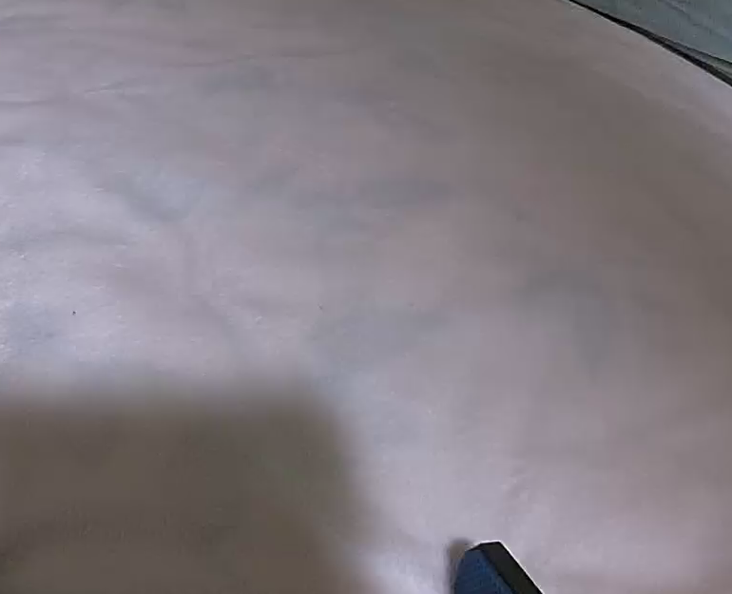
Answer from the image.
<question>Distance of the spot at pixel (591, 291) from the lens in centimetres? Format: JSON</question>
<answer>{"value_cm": 16}</answer>
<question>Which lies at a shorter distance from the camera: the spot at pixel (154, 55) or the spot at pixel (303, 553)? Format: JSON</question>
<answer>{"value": "spot at pixel (303, 553)"}</answer>
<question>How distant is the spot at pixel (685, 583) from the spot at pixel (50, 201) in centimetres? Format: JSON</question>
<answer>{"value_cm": 19}</answer>
